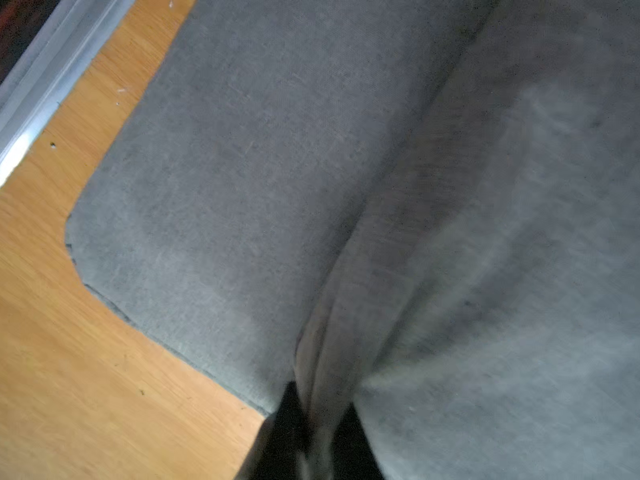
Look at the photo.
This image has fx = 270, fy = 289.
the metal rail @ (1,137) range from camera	14.8 cm
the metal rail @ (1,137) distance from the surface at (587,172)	27.7 cm
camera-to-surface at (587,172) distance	7.9 cm
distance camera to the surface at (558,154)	7.9 cm
